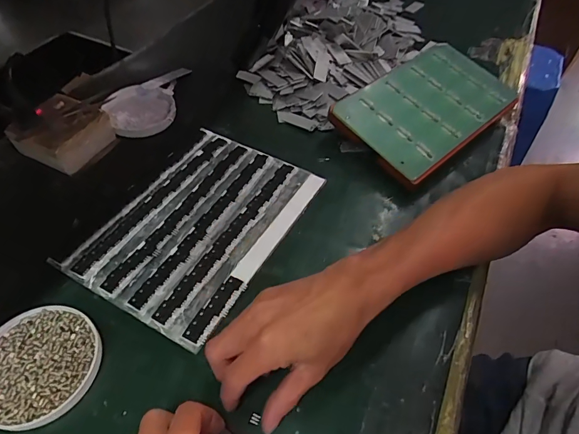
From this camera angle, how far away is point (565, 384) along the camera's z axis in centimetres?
44.0

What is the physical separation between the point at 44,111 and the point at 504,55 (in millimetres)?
701

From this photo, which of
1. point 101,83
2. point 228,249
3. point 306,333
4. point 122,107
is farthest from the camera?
point 101,83

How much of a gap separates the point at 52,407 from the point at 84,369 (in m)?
0.033

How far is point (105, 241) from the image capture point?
0.399 meters

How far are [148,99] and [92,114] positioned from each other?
10.6 cm

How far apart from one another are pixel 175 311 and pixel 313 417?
0.152 meters

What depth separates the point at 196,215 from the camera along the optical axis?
423 millimetres

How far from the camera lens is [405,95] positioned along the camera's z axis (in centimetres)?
50.7

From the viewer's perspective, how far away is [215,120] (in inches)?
21.55

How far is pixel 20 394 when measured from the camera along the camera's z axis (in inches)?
12.21

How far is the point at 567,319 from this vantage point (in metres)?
1.226

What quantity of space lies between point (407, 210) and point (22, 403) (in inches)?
16.01

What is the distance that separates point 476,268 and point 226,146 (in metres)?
0.323

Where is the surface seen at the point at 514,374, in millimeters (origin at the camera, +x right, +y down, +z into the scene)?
(292, 204, 493)

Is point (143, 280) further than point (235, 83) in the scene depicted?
No

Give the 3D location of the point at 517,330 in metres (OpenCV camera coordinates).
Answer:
(0.752, 0.375, 1.258)

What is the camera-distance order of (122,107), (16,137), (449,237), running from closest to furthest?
(449,237) → (16,137) → (122,107)

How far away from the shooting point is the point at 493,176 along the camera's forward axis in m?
0.383

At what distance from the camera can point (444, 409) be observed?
0.314 metres

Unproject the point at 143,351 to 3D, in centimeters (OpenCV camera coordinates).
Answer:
(-13.0, 11.9, 33.9)

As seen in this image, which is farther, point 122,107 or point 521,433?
point 122,107

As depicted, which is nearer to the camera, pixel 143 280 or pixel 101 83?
pixel 143 280
